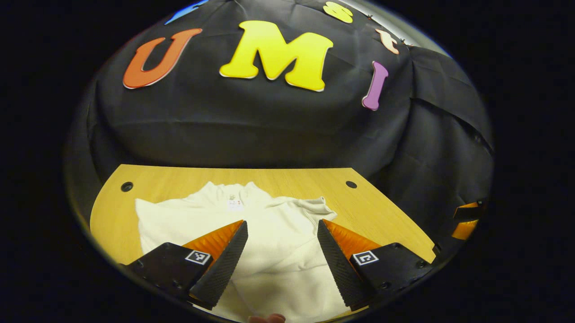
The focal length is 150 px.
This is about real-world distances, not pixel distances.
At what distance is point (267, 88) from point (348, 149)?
18.76 inches

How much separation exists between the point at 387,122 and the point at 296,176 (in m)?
0.632

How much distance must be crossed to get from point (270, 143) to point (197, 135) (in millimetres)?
252

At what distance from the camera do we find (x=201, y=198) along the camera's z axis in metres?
0.308

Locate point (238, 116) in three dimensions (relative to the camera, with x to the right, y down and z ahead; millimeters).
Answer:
(-146, -169, 404)

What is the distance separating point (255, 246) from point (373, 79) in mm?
779

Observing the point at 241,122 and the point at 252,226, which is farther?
the point at 241,122

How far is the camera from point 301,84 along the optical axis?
0.398 metres

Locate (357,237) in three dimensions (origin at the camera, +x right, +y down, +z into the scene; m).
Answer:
(0.062, 0.071, 0.098)

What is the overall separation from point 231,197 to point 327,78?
1.733ft

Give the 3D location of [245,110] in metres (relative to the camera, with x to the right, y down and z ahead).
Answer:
(-0.126, -0.190, 0.399)

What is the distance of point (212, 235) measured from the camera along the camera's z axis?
0.099 metres

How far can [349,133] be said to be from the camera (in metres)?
0.580

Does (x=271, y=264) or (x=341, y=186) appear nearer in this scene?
(x=271, y=264)

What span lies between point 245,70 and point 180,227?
1.582ft

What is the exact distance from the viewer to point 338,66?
389mm

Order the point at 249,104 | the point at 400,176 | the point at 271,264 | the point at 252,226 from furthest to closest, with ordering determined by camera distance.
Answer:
1. the point at 400,176
2. the point at 249,104
3. the point at 252,226
4. the point at 271,264

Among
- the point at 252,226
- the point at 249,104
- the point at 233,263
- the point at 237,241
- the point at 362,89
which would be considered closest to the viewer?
the point at 233,263

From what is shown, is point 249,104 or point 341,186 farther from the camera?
point 341,186

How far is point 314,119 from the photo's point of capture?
19.38 inches

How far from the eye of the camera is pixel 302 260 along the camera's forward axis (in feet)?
0.638

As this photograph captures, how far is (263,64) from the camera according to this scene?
1.066ft

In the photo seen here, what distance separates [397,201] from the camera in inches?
25.89
